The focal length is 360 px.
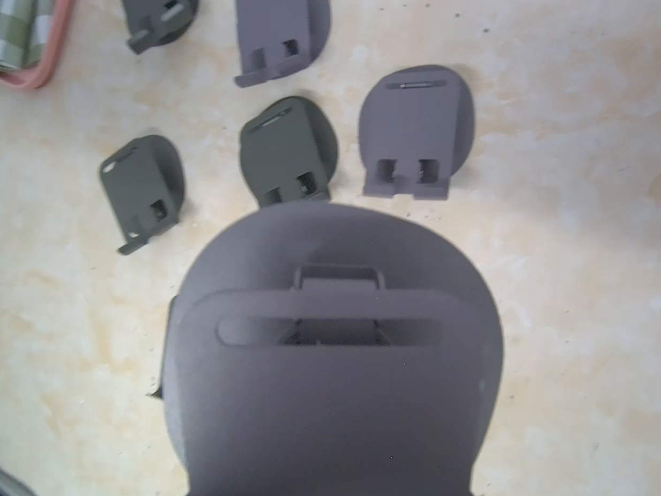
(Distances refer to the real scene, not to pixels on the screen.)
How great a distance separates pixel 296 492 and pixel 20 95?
0.498 meters

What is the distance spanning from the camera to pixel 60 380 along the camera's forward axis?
1.165ft

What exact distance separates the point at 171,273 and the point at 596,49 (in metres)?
0.351

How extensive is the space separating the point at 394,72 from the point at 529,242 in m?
0.149

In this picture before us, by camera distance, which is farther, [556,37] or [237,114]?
[237,114]

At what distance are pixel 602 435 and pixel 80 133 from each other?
0.493 m

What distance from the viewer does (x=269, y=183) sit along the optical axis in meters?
0.282

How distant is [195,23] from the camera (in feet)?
1.102

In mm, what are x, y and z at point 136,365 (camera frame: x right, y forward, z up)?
(-181, 328, -103)

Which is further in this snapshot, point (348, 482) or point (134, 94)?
point (134, 94)

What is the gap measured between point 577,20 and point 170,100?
31.7 centimetres

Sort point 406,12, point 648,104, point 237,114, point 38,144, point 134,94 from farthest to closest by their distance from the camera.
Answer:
point 38,144 > point 134,94 > point 237,114 > point 406,12 > point 648,104

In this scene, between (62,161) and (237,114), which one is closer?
(237,114)

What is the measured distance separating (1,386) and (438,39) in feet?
1.729

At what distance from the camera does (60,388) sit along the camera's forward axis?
1.163 ft

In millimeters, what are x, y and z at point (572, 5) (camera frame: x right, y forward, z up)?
(155, 247, 143)

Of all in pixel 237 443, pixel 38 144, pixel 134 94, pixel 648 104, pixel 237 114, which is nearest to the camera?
pixel 237 443

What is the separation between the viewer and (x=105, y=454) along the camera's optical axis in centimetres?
33.2

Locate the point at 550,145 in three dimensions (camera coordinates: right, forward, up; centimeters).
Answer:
(14.3, 24.2, 6.1)

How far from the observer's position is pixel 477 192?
25.3 centimetres

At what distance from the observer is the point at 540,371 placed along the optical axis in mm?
229

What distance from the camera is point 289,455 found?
0.065 meters

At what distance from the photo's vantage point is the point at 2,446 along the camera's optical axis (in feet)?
1.224
